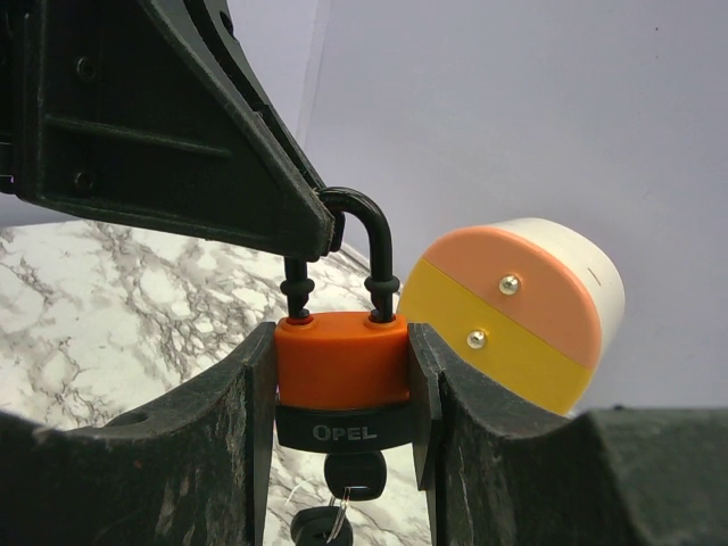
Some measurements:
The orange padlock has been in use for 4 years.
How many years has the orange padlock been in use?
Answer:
The orange padlock has been in use for 4 years.
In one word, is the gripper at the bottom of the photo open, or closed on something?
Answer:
Closed
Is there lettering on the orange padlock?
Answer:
Yes, there is
If I drew a straight line from pixel (645, 75) to the black shackle seen at (379, 237), how long would it be? In inches, please. No need to be exact.
Answer:
23
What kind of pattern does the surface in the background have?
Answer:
White and grey marble
What's the depth to pixel (518, 34)? In inches, please. No need to be exact.
Answer:
25
